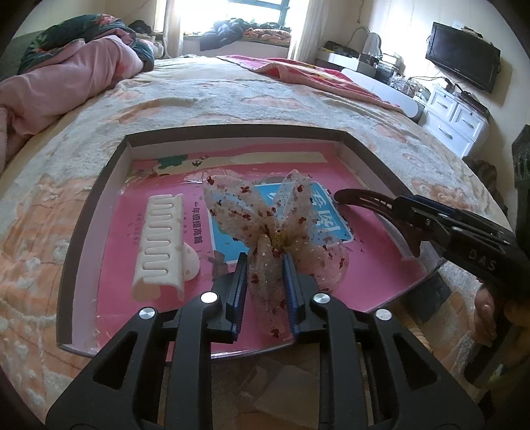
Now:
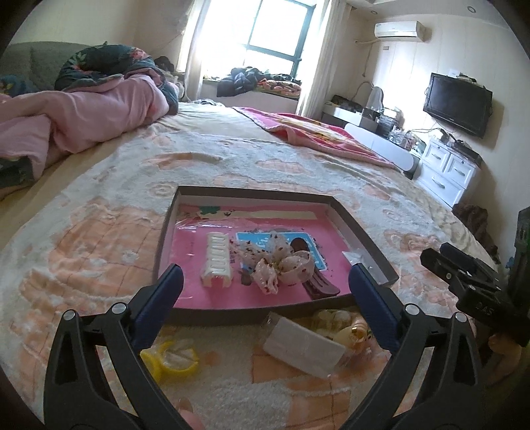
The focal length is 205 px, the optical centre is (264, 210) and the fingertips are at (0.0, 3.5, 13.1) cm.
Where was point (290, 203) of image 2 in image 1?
[288, 141]
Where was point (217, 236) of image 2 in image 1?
[162, 203]
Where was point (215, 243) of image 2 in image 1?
[156, 217]
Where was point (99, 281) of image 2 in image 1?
[31, 293]
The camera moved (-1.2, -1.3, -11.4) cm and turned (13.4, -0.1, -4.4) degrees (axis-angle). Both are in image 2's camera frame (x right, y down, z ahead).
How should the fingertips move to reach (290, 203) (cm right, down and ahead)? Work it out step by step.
Match in image 1: (288, 141)
Lens distortion: too large to triangulate
Estimated depth ~ 38.7 cm
Right of the camera = (x - centre x) * depth / focal length = (290 - 264) * 38.7 / 205 = 4.9 cm
Down from the camera = (y - centre y) * depth / focal length = (203 - 210) * 38.7 / 205 = -1.3 cm
From the fingertips = (right, down, depth) - fingertips = (4.9, -1.3, 38.7) - (0.0, 3.5, 13.1) = (4.9, -4.8, 25.6) cm
Would the fingertips close on that exact spot? no
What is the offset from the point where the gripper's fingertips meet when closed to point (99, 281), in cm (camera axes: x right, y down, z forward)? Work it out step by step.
Match in image 1: (31, 293)
Lens distortion: too large to triangulate
Estimated depth ~ 16.9 cm
Right of the camera ~ -19.2 cm
Down from the camera ~ 8.2 cm
From the fingertips = (right, down, depth) - fingertips = (-19.2, 8.2, 16.9) - (0.0, 3.5, 13.1) = (-19.2, 4.7, 3.8) cm
Would the fingertips close on that exact spot? no
